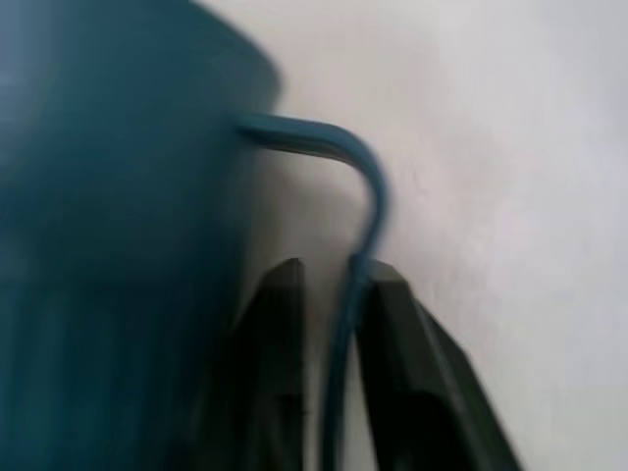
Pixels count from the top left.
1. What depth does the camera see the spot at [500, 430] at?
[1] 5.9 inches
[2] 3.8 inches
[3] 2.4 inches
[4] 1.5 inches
[3] 2.4 inches
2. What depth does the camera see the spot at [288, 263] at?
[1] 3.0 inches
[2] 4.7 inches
[1] 3.0 inches
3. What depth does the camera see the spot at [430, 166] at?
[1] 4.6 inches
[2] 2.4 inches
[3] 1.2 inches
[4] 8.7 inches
[1] 4.6 inches
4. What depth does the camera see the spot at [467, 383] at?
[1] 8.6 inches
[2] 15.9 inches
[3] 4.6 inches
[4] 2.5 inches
[4] 2.5 inches
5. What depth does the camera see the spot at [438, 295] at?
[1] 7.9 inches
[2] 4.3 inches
[2] 4.3 inches
